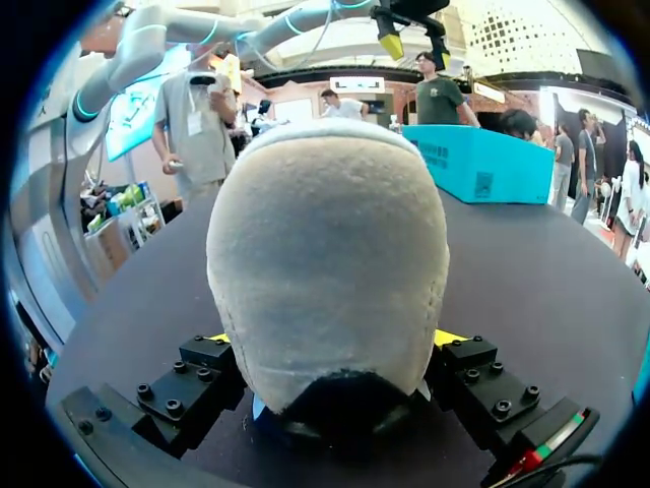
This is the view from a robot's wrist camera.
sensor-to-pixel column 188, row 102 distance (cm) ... 65
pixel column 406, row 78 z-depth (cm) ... 454
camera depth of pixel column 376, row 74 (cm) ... 453
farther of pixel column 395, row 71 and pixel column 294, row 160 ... pixel column 395, row 71
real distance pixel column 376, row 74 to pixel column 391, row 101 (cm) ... 95
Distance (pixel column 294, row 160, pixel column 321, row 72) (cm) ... 666
